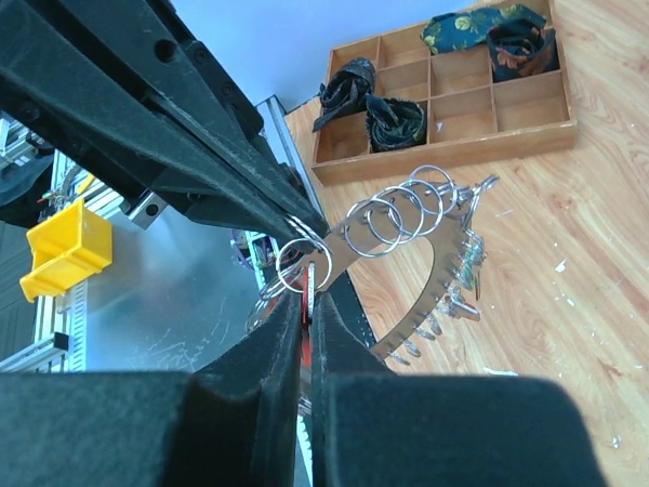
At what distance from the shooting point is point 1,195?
4.341 feet

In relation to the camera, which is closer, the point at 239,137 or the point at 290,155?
the point at 239,137

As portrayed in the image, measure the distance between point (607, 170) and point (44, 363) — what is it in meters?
0.909

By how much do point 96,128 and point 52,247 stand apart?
835 mm

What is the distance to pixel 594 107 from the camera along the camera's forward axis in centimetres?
53.9

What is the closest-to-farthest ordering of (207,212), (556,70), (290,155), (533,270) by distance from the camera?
(207,212), (533,270), (556,70), (290,155)

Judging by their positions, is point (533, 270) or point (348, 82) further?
point (348, 82)

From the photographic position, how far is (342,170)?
619 mm

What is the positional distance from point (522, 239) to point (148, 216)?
440 millimetres

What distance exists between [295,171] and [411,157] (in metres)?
0.210

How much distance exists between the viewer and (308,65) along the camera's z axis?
0.791 meters

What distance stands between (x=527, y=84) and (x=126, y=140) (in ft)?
1.829

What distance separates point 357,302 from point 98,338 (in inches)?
18.19

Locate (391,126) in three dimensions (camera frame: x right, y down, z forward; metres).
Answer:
(0.092, -0.162, 0.582)

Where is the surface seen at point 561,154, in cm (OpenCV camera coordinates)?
(30.0, -11.3, 52.7)

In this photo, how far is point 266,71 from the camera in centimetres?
78.0

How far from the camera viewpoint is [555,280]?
1.518 ft

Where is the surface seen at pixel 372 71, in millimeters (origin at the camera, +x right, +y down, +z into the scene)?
(73, -260, 638)

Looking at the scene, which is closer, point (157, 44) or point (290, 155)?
point (157, 44)

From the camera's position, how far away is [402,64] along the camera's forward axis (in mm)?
647

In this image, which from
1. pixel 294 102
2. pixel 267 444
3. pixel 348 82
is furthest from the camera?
pixel 294 102

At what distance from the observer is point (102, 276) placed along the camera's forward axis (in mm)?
779

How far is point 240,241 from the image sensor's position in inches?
26.70
